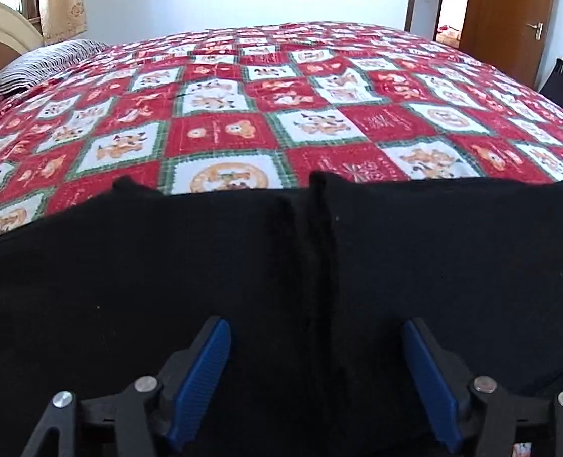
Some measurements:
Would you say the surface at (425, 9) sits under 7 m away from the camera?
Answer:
yes
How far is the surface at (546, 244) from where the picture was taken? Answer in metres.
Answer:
approximately 0.142 m
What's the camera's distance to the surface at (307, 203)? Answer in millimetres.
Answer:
approximately 140 mm
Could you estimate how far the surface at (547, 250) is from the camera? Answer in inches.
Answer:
approximately 5.5 in
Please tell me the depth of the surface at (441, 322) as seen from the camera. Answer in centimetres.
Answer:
approximately 11.0 cm
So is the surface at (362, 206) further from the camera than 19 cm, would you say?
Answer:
no
